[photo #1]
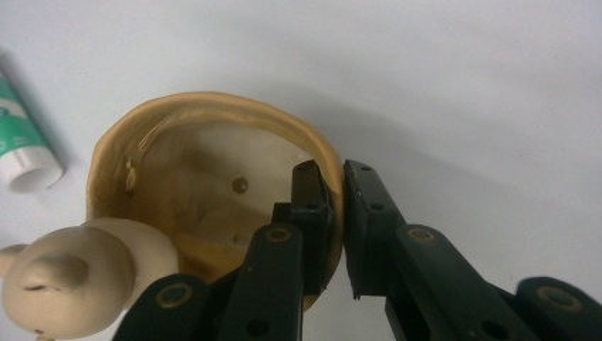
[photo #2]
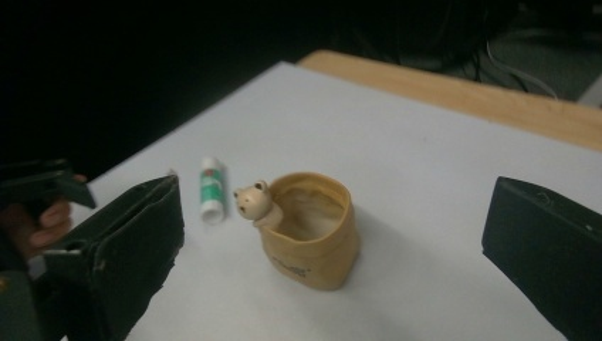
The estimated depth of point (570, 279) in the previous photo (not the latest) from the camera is 140 millimeters.
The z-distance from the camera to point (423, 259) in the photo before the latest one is 62 millimeters.
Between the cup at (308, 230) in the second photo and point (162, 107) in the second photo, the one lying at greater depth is point (162, 107) in the second photo.
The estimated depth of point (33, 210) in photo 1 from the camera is 182 millimeters.
